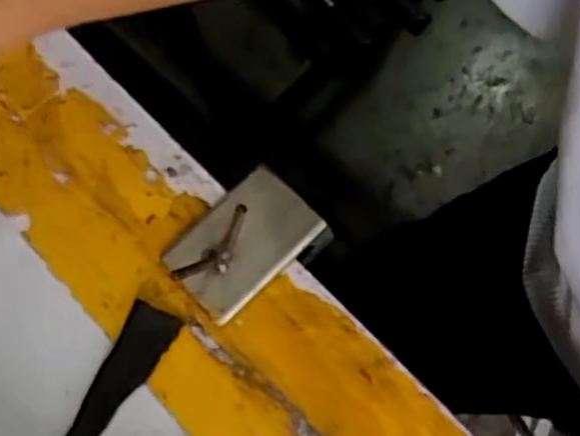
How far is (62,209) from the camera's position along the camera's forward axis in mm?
449

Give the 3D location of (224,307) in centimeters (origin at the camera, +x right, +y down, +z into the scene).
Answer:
(-3.7, 5.0, 41.1)

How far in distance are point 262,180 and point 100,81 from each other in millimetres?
127

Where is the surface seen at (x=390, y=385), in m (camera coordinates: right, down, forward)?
(0.054, 0.090, 0.392)

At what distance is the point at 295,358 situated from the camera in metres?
0.403

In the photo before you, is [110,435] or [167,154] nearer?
[110,435]

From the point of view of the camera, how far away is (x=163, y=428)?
40.0cm

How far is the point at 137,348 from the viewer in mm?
410

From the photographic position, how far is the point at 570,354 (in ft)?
1.630

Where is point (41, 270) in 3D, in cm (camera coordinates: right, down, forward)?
(-14.6, 3.1, 43.7)

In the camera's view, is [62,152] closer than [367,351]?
No

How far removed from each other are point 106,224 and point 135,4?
0.129 metres

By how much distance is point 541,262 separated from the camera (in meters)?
0.513

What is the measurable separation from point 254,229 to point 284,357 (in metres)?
0.074

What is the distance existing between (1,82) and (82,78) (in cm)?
5.3

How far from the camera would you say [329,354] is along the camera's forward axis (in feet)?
1.318

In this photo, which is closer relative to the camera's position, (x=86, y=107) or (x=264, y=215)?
(x=264, y=215)

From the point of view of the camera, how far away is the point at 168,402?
1.322 feet

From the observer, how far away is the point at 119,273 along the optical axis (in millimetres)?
429

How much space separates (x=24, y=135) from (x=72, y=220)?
0.066 metres

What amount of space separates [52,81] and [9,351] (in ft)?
0.567
